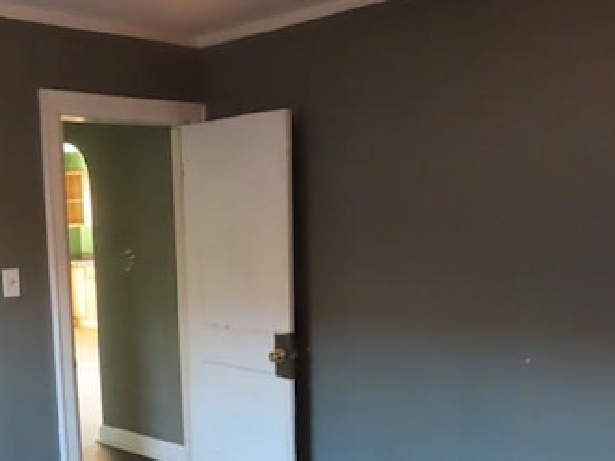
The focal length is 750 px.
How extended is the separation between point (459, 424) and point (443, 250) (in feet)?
2.36

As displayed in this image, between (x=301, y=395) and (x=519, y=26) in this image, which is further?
(x=301, y=395)

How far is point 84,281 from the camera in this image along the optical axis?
8.90m

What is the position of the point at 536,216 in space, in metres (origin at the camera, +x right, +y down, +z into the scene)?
(0.83, -0.04, 2.89)

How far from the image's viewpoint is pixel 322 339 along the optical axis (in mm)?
3513

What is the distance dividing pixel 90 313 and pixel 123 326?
15.5ft

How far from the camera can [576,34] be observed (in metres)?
2.81

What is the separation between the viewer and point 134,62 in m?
3.57

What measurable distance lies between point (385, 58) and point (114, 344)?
2366 millimetres

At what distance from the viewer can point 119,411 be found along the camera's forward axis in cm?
442

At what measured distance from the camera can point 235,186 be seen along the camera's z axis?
11.6 ft

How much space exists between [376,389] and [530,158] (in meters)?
1.17

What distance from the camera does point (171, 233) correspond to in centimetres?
403

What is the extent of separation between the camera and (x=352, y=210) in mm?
3388

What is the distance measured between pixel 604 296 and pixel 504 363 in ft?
1.49

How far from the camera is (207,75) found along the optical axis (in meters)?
3.90

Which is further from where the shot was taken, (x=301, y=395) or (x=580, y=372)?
(x=301, y=395)

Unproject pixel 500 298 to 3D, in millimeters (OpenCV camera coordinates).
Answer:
(738, 269, 2982)

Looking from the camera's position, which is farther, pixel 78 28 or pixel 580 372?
pixel 78 28

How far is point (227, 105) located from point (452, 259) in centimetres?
143

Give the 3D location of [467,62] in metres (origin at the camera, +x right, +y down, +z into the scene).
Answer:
(0.60, -0.64, 3.06)
